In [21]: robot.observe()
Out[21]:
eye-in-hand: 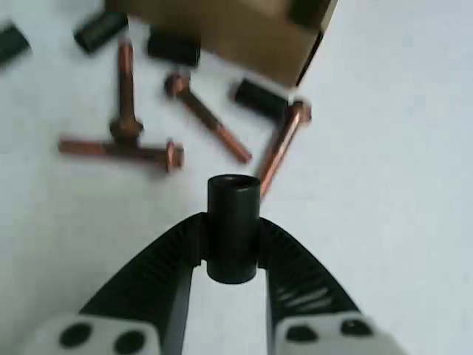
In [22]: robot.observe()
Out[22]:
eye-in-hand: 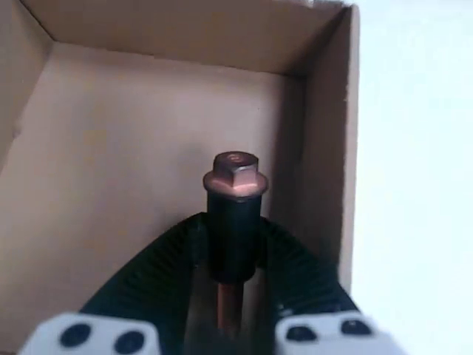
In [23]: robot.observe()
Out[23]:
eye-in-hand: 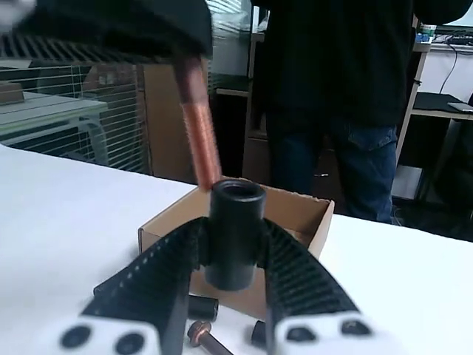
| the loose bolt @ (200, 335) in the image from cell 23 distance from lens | 27.2 cm. |
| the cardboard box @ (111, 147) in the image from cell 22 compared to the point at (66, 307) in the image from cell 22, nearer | The point at (66, 307) in the image from cell 22. |
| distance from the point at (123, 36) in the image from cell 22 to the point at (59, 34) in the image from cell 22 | 4.1 cm. |
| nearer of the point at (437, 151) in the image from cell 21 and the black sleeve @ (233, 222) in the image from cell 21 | The black sleeve @ (233, 222) in the image from cell 21. |
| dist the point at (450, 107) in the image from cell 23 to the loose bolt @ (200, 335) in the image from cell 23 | 182.6 cm. |
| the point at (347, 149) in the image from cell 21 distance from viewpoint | 23.4 cm. |
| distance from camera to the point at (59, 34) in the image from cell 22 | 20.1 cm. |
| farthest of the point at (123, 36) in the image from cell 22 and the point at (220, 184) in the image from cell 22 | The point at (123, 36) in the image from cell 22. |
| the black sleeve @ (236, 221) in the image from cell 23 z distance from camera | 12.1 cm. |
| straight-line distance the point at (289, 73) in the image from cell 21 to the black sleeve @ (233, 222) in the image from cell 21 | 15.1 cm. |
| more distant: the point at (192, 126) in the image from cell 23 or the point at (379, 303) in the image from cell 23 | The point at (379, 303) in the image from cell 23. |
